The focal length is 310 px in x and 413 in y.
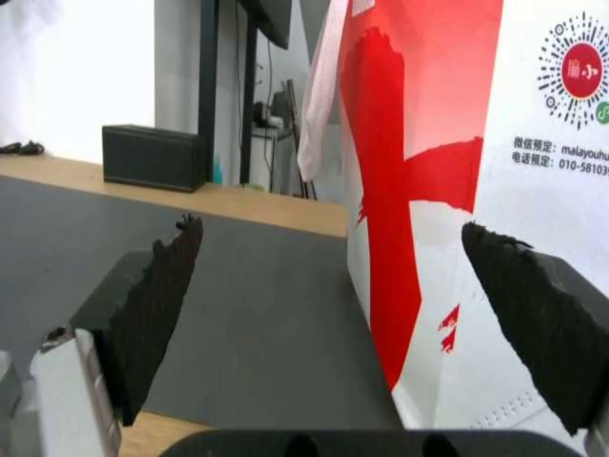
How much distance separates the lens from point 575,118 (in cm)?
16.8

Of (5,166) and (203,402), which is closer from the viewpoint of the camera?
(203,402)

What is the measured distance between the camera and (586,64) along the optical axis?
165mm

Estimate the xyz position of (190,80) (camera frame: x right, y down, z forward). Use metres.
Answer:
(-0.382, -0.365, 1.012)

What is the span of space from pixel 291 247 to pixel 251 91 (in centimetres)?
106.4

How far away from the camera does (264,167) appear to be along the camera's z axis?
192.5 centimetres

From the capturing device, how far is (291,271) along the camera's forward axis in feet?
1.463

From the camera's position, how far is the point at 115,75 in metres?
0.820

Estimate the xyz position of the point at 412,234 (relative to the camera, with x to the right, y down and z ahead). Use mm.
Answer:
(68, 3, 200)

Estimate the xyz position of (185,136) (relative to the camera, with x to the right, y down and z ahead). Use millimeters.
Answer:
(-283, -162, 720)

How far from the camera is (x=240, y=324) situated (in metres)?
0.327

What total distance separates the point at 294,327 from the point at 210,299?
0.102 meters

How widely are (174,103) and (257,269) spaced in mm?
680

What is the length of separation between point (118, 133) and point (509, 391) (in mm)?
773

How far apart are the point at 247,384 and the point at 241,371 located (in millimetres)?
14

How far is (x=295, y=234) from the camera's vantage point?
1.886 feet

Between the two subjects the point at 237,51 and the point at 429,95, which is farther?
the point at 237,51

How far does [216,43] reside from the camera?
922mm

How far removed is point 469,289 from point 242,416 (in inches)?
6.86

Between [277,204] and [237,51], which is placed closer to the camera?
[277,204]

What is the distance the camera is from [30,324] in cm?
28.3

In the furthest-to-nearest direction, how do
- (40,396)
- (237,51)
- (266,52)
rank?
(266,52) > (237,51) > (40,396)

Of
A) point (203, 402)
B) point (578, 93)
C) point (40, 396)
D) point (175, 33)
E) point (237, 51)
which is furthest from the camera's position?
point (237, 51)
